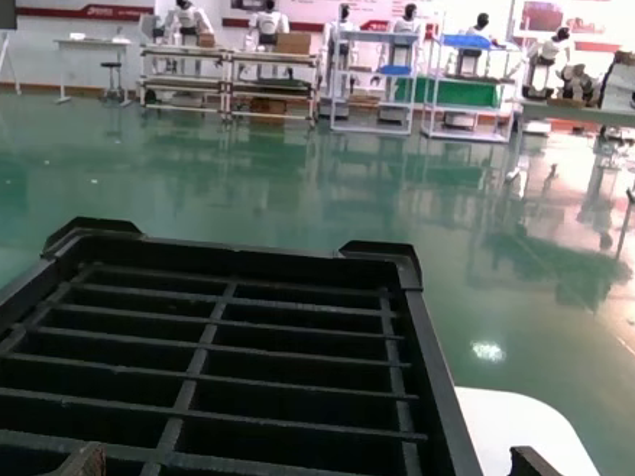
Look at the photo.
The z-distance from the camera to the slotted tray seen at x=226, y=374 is 0.41 m.
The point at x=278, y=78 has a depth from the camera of 6.35 m.
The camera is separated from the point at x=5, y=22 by 6.40 m.
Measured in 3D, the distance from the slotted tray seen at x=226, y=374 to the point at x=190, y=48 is 6.49 m.
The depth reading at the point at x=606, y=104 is 4.18 m.
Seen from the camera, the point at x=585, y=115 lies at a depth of 4.06 m.
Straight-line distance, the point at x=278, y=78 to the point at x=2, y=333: 6.24 m.
